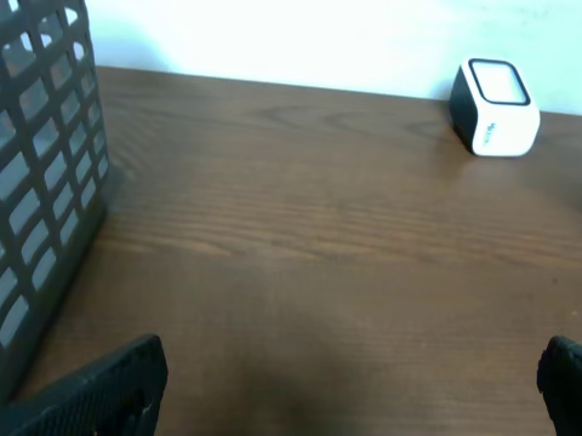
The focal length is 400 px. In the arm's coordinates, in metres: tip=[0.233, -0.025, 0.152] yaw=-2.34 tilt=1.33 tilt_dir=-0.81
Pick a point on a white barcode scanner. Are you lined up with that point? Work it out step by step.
White barcode scanner: at (494, 109)
Going straight down, the gripper lands: below the image
Gap right in the image ≈ 0.185 m
Gap up in the image ≈ 0.387 m
Image right, in the arm's axes = (cos(yaw), sin(yaw)) = (cos(-2.34), sin(-2.34)) = (-0.696, -0.718)
Image up, in the arm's axes = (-sin(yaw), cos(yaw)) = (0.718, -0.696)
Move = gap right × image right + gap up × image up = 0.185 × (-0.696, -0.718) + 0.387 × (0.718, -0.696) = (0.149, -0.402) m
Target = tip + move = (0.233, -0.025) + (0.149, -0.402) = (0.382, -0.427) m
Distance to move = √(0.149² + (-0.402)²) = 0.429 m
Lined up (within 0.02 m)? 0.429 ≥ 0.02, so no
